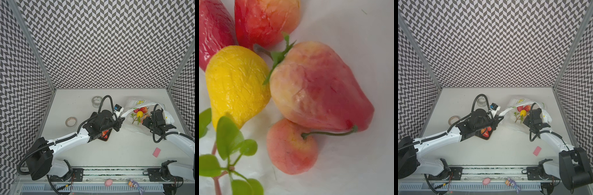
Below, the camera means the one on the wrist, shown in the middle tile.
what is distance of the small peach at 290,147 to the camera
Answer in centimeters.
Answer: It's 13.5 cm away.
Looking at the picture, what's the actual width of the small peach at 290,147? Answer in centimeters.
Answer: Probably around 3.9 cm.
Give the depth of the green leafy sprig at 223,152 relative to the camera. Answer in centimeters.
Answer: About 14.8 cm.
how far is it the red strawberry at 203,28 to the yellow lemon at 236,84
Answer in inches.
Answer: Best guess: 2.7 in.
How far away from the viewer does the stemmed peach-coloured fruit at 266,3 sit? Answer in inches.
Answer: Maybe 5.8 in.
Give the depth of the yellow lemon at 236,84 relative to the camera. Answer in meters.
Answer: Somewhere near 0.138 m.
